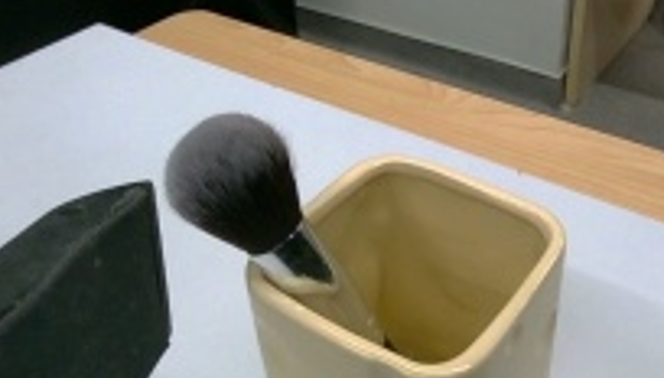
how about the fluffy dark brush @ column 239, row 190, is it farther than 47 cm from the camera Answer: no
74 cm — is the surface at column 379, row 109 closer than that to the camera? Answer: yes
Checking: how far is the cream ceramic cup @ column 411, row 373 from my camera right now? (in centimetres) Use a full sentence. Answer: Measured from the camera, the cream ceramic cup @ column 411, row 373 is 18.1 cm away.
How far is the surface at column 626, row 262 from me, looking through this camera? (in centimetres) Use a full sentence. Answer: By my estimate, the surface at column 626, row 262 is 34.9 cm from the camera.
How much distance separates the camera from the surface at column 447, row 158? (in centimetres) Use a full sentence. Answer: Relative to the camera, the surface at column 447, row 158 sits at a depth of 43.5 cm.
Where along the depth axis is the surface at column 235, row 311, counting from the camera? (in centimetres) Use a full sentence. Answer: Seen from the camera, the surface at column 235, row 311 lies at a depth of 35.4 cm.
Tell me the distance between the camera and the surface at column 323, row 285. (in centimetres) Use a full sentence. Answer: The surface at column 323, row 285 lies at roughly 21.9 cm from the camera.
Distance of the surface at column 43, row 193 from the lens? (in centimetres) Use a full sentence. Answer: The surface at column 43, row 193 appears at a camera distance of 44.8 cm.
